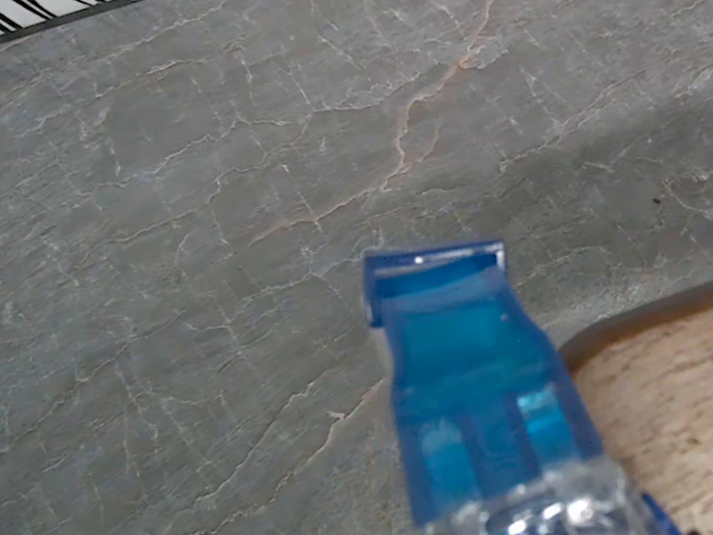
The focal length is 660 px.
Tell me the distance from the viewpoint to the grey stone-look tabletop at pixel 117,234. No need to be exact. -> Approx. 359mm
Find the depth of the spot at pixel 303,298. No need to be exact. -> Approx. 315mm
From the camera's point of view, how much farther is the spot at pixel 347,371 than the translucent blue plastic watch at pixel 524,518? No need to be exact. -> Approx. 224mm
